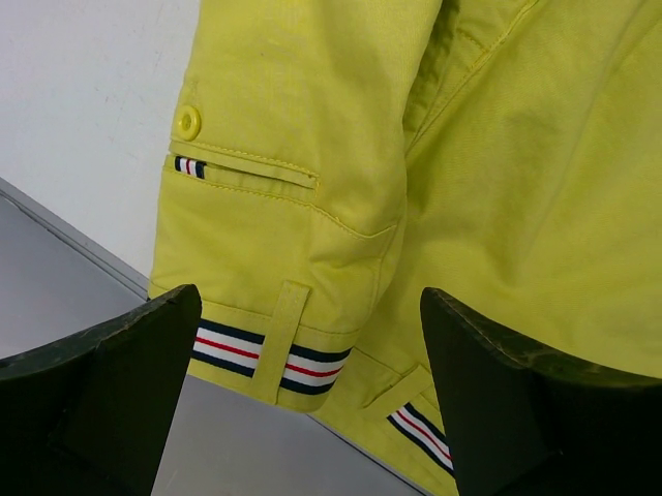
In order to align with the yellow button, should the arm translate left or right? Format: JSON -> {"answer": "left"}
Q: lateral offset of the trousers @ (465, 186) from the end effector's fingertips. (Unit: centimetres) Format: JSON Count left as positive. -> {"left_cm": -6.6}
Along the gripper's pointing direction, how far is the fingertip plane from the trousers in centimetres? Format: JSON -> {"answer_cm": 5.0}
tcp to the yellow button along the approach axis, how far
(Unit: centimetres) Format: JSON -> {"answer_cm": 8.2}
